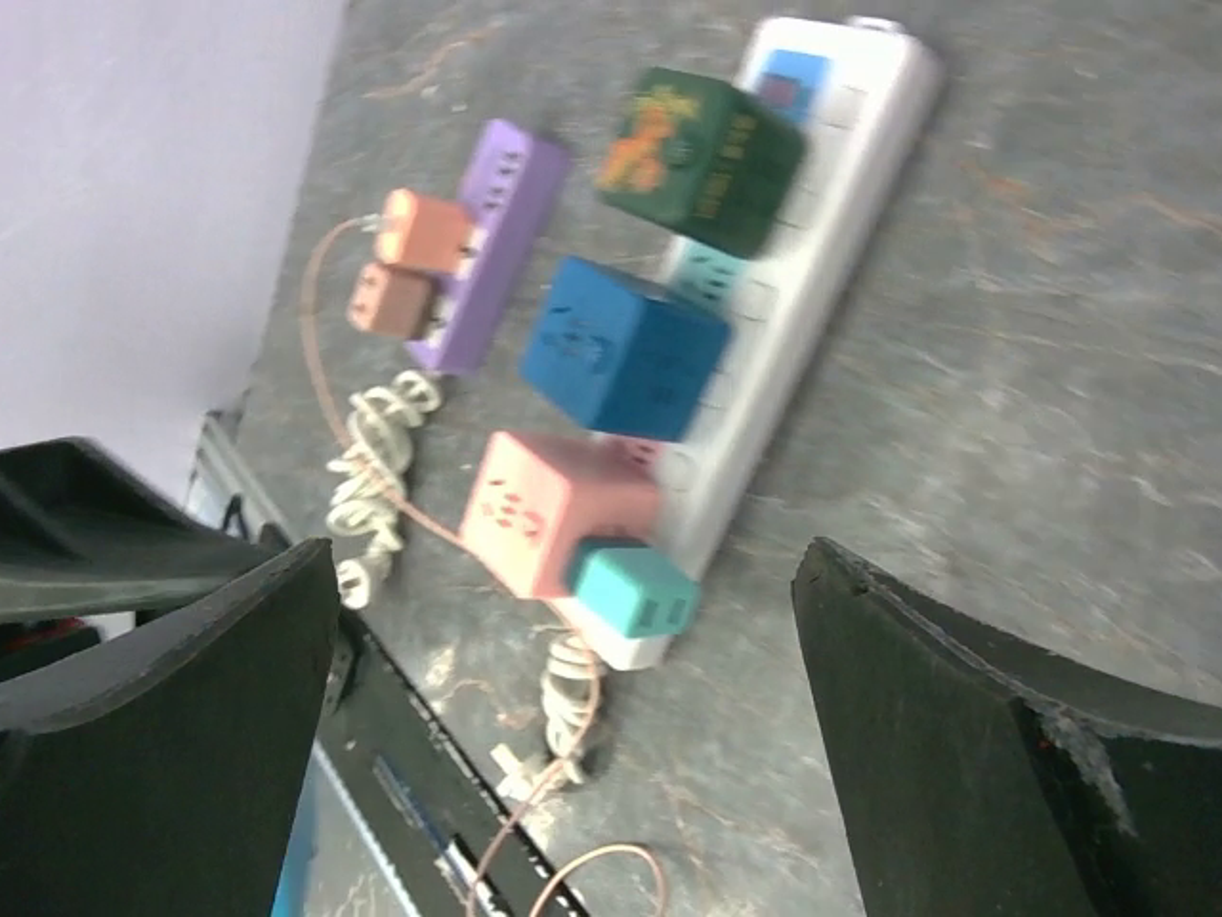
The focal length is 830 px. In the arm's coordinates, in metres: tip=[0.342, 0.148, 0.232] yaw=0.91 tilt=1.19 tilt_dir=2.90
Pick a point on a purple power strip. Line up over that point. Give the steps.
Purple power strip: at (520, 167)
Where the gripper would land: (1001, 557)
Error right in the image ≈ -0.242 m
Error up in the image ≈ 0.228 m
Image right, in the arm's axes = (cos(yaw), sin(yaw)) = (cos(0.91), sin(0.91)) = (0.614, 0.790)
Image up, in the arm's axes = (-sin(yaw), cos(yaw)) = (-0.790, 0.614)
Move = error right · image right + error up · image up = -0.242 · (0.614, 0.790) + 0.228 · (-0.790, 0.614) = (-0.329, -0.051) m
Target = tip + move = (0.342, 0.148) + (-0.329, -0.051) = (0.013, 0.097) m
Distance to move = √((-0.329)² + (-0.051)²) = 0.333 m
Lined up before moving (within 0.02 m)? 0.333 ≥ 0.02, so no
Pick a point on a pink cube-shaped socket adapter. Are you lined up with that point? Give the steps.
Pink cube-shaped socket adapter: at (558, 491)
Where the gripper would land: (1001, 557)
Error right in the image ≈ -0.146 m
Error up in the image ≈ 0.028 m
Image right, in the arm's axes = (cos(yaw), sin(yaw)) = (cos(0.91), sin(0.91)) = (0.614, 0.790)
Image up, in the arm's axes = (-sin(yaw), cos(yaw)) = (-0.790, 0.614)
Move = error right · image right + error up · image up = -0.146 · (0.614, 0.790) + 0.028 · (-0.790, 0.614) = (-0.112, -0.098) m
Target = tip + move = (0.342, 0.148) + (-0.112, -0.098) = (0.230, 0.050) m
Distance to move = √((-0.112)² + (-0.098)²) = 0.149 m
Lined up (within 0.02 m)? 0.149 ≥ 0.02, so no
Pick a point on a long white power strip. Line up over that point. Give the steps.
Long white power strip: at (850, 77)
Where the gripper would land: (1001, 557)
Error right in the image ≈ -0.032 m
Error up in the image ≈ 0.190 m
Image right, in the arm's axes = (cos(yaw), sin(yaw)) = (cos(0.91), sin(0.91)) = (0.614, 0.790)
Image up, in the arm's axes = (-sin(yaw), cos(yaw)) = (-0.790, 0.614)
Move = error right · image right + error up · image up = -0.032 · (0.614, 0.790) + 0.190 · (-0.790, 0.614) = (-0.170, 0.091) m
Target = tip + move = (0.342, 0.148) + (-0.170, 0.091) = (0.172, 0.239) m
Distance to move = √((-0.170)² + 0.091²) = 0.193 m
Lined up before moving (within 0.02 m)? 0.193 ≥ 0.02, so no
